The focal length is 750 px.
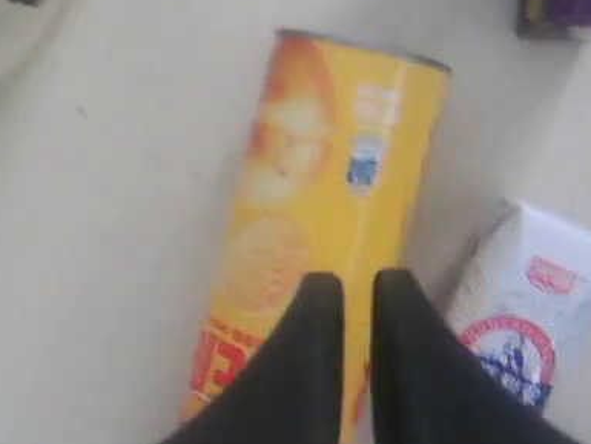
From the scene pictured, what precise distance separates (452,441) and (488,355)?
0.20 meters

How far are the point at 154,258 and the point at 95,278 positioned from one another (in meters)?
0.03

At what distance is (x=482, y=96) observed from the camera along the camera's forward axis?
313 mm

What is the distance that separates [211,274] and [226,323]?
68 mm

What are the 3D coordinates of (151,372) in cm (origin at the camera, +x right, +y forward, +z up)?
(-6.2, 34.1, -6.5)

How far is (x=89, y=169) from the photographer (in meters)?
0.33

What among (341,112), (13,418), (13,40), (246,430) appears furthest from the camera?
(13,418)

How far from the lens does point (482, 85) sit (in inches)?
12.30

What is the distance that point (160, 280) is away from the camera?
13.22 inches

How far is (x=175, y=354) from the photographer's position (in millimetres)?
339

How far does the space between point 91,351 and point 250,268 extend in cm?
11.6

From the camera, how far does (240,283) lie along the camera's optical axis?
0.26m

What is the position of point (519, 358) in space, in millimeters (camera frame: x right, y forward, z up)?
(80, 268, -49)

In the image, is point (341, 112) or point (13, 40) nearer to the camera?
point (341, 112)

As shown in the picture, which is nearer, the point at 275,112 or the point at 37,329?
the point at 275,112

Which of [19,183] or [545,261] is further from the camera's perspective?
[19,183]

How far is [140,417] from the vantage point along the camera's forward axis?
0.34 meters

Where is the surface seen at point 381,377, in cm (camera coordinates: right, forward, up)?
(1.1, 9.3, -1.9)

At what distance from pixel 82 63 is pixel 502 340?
0.21 meters

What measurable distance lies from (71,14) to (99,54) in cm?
2.0

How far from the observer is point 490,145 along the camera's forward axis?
1.032 ft

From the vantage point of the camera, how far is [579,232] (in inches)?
10.41

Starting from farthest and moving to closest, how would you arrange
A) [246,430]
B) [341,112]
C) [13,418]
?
[13,418] → [341,112] → [246,430]
